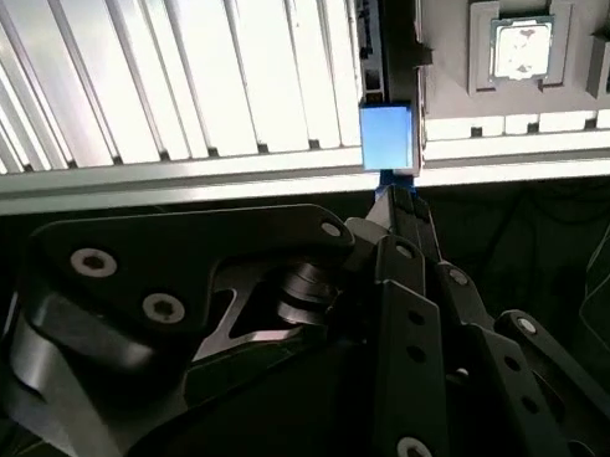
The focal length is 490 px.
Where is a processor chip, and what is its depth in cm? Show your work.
Location: (522, 41)
Edges: (522, 19), (522, 78)
Size in the image = 78 - 19 = 59 px
Real size: about 3.5 cm
Depth = focal length * real size / size in the image = 490 * 3.5 / 59 = 29.1 cm
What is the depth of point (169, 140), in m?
0.374
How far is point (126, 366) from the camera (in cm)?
7.0
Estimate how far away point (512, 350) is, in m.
0.100
